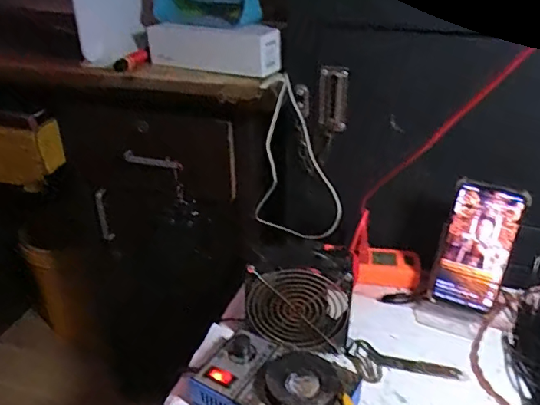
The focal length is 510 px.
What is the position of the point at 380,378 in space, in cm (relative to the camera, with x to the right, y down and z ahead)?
(12.1, 19.4, 56.5)

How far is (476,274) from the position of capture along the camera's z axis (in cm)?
61.7

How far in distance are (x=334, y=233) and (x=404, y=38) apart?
27.2cm

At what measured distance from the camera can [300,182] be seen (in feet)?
2.485

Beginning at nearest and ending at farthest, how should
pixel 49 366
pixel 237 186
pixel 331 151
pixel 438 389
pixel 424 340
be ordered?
pixel 438 389
pixel 424 340
pixel 331 151
pixel 237 186
pixel 49 366

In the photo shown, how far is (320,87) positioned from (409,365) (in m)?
0.357

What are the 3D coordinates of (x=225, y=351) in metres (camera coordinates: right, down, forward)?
(-0.047, 0.158, 0.543)

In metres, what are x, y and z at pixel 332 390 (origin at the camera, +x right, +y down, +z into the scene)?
(0.059, 0.179, 0.486)

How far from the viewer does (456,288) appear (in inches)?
24.90

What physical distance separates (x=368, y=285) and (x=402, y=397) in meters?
0.177

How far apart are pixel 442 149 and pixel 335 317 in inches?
10.80

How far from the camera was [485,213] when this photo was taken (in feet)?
1.942

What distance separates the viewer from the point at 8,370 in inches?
51.12

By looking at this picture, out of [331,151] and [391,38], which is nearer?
[391,38]

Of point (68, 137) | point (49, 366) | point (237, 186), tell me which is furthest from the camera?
point (49, 366)

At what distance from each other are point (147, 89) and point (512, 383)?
582 millimetres

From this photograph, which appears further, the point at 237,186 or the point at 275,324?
the point at 237,186

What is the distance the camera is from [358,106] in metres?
0.671

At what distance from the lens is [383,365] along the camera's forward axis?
58.1cm

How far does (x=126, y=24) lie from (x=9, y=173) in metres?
0.331

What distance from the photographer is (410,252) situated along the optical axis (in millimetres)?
736

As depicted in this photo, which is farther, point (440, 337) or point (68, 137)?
point (68, 137)

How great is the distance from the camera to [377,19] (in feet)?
2.046
